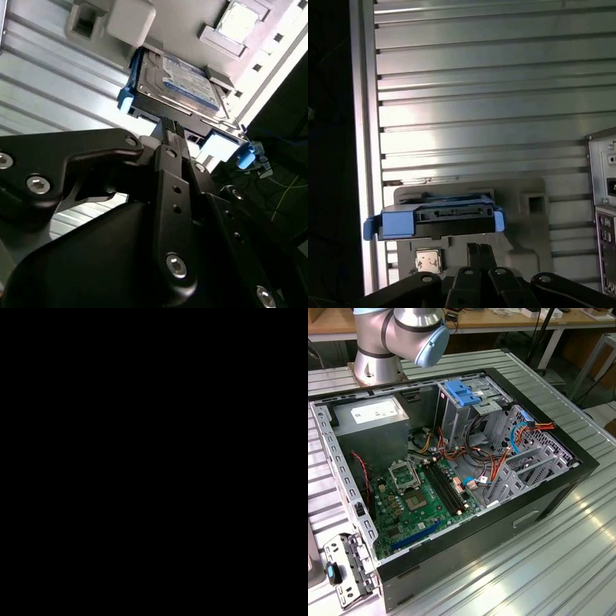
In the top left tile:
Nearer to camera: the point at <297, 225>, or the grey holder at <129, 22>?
the grey holder at <129, 22>
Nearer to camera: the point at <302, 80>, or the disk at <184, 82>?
the disk at <184, 82>
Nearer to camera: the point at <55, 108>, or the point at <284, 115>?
the point at <55, 108>
